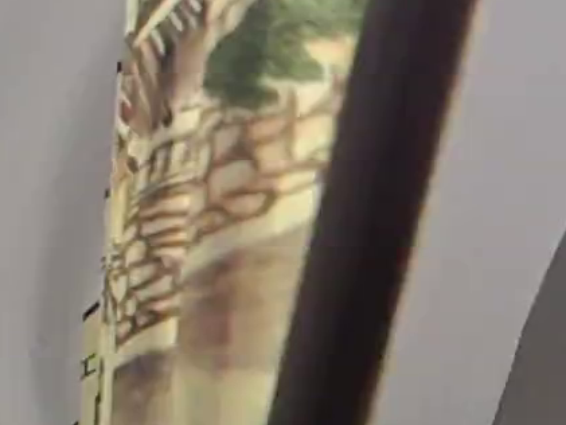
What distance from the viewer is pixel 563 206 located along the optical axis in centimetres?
155.2

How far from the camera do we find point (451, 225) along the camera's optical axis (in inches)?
60.35

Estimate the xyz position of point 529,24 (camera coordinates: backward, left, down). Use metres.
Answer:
(-1.365, -0.273, -0.208)

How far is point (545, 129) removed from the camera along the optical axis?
1.464 metres

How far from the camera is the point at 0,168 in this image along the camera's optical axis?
133.1 cm

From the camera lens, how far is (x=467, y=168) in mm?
1475

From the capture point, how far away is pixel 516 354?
1.741 meters

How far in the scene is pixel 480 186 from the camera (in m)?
1.499

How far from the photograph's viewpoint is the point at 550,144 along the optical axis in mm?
1482

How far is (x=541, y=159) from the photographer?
149.1 cm
